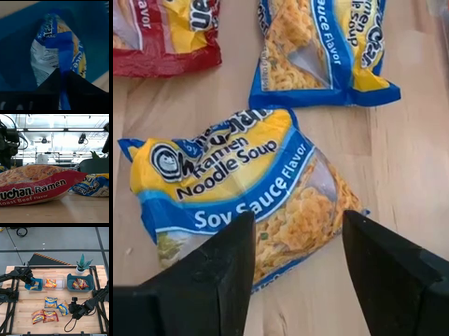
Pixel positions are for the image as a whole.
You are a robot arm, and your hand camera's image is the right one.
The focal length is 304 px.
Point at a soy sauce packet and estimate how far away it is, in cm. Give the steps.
Position in the image: (240, 182)
Edges: (145, 226), (338, 174)
Size in the image = √((338 - 145)² + (226 - 174)²) = 200 px
True size ≈ 11.5 cm
Distance from the camera = focal length · true size / size in the image = 304 · 11.5 / 200 = 17.5 cm
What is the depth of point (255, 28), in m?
0.246
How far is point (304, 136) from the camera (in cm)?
19.2
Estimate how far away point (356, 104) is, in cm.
23.7
